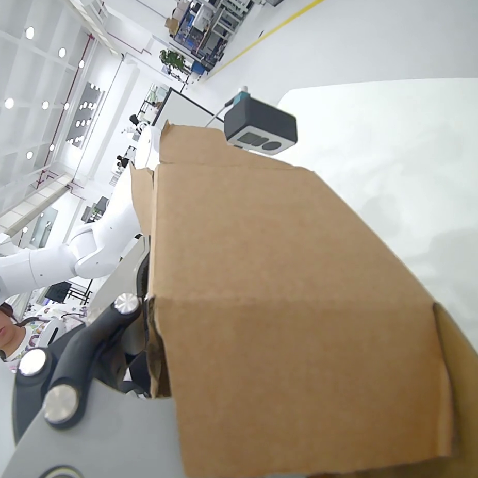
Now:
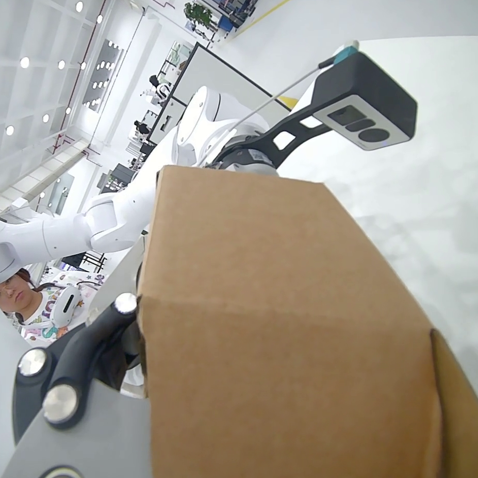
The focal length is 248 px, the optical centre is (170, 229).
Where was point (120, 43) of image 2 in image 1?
[101, 85]
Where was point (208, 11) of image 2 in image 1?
[182, 56]
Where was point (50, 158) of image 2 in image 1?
[34, 193]
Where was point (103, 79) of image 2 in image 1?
[85, 118]
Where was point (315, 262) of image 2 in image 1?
moved
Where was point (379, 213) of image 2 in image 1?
hidden
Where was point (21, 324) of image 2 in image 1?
[3, 360]
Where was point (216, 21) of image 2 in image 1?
[189, 66]
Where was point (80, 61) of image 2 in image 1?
[63, 101]
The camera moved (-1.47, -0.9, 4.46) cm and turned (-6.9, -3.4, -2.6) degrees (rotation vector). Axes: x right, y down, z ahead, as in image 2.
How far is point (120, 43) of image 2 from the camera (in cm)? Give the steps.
Same point in image 1: (101, 85)
Lens distortion: too large to triangulate
Estimated depth ≈ 555.4 cm
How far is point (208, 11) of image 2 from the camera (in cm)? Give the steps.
Same point in image 1: (182, 56)
Lens distortion: too large to triangulate
Estimated depth ≈ 401.9 cm
